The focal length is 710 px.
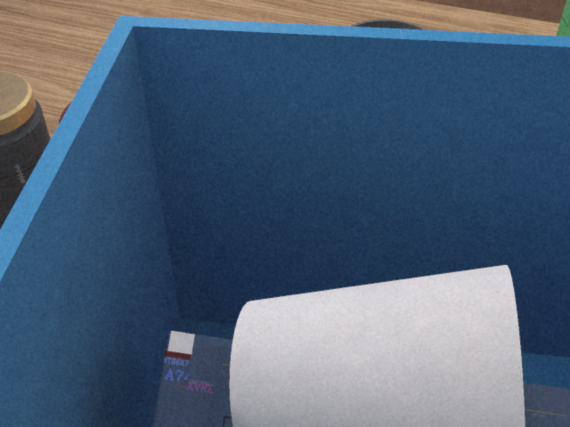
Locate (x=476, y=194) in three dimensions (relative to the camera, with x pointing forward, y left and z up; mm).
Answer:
(369, -98, 10)

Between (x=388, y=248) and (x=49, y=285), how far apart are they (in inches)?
8.27

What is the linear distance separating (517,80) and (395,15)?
0.478 m

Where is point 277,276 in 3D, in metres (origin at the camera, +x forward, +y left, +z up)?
(0.431, 0.005, -0.038)

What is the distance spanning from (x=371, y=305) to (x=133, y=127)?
0.158 metres

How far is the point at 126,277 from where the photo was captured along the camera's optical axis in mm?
341

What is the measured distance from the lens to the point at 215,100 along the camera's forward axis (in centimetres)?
34.6

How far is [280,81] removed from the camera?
334mm

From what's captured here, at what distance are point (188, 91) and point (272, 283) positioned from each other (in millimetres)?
143

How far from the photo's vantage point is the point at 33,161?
0.493 metres

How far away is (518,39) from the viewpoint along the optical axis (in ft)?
1.023

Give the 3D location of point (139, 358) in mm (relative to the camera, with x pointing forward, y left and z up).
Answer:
(378, 78, -78)

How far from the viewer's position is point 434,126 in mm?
343

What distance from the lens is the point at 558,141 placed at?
0.341m

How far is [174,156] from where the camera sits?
1.225 feet

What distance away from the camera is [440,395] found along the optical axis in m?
0.213
